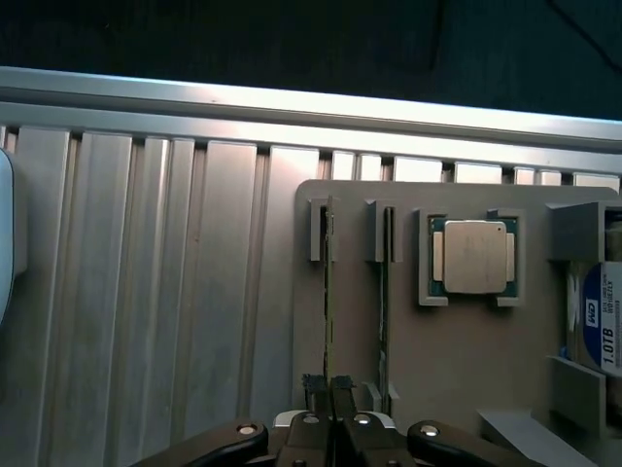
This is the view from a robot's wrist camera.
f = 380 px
The drive seen at 607,326: more than 0.5 m from the lens or not?
no
nearer the camera? the spot at pixel 434,58 or the processor seen at 474,257
processor seen at 474,257
What's the depth of the spot at pixel 486,179 in this frame, in m?
0.248
am i right that the spot at pixel 366,50 is further from camera than the holder seen at 456,379
yes
Give the depth of the spot at pixel 180,78 relative to the camera. Use m.
1.084
Distance of the spot at pixel 431,51 from the lens, in m?
1.125
How far would I have to move to get from the holder seen at 456,379 to the drive seen at 607,326 in a straight line, in m?
0.086
